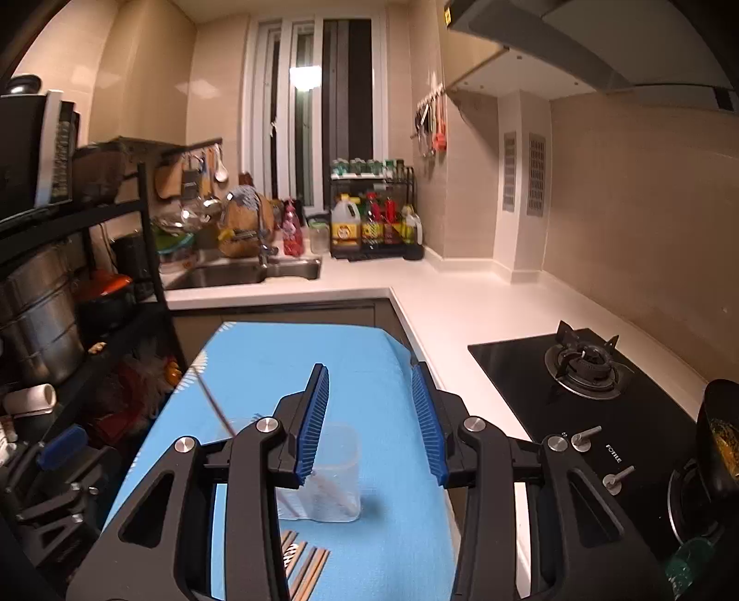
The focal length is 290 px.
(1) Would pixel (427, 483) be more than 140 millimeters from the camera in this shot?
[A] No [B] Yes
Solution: [B] Yes
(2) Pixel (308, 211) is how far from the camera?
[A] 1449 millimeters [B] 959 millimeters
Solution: [A] 1449 millimeters
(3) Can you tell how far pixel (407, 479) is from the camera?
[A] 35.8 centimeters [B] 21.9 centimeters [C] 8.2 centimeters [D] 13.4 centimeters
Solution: [A] 35.8 centimeters
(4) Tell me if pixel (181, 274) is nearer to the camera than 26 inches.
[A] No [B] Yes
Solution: [A] No
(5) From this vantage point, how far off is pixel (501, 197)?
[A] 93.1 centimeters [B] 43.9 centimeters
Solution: [A] 93.1 centimeters
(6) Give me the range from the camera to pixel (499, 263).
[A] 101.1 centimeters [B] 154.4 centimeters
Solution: [A] 101.1 centimeters
